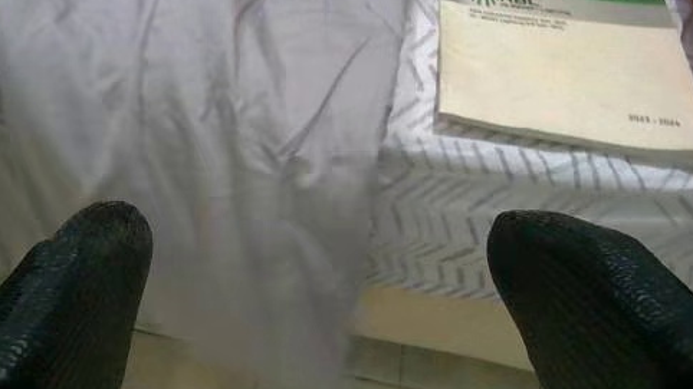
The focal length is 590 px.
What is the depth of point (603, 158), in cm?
42.8
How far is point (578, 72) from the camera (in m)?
0.467
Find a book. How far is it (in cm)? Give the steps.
Position in the image: (562, 46)
Edge pixels: (440, 39), (679, 40)
Size in the image = √((679 - 440)² + (40 - 39)²) = 239 px
Actual size ≈ 20.0 cm
Distance from the camera = focal length × actual size / size in the image = 590 × 20.0 / 239 = 49.4 cm
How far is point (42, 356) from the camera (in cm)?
6.2
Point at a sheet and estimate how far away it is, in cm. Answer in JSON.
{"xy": [450, 175], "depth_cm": 44.4}
